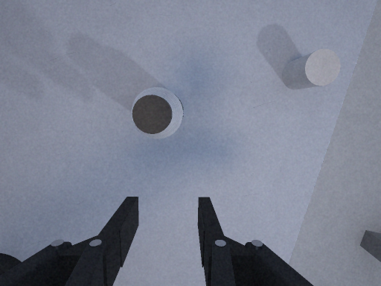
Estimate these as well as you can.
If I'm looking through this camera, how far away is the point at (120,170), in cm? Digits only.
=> 28.0
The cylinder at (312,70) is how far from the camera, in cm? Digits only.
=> 21.3
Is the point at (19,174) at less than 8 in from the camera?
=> no
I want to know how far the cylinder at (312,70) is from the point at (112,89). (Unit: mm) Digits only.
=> 216
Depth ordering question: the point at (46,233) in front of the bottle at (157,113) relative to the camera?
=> no
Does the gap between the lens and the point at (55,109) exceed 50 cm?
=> no
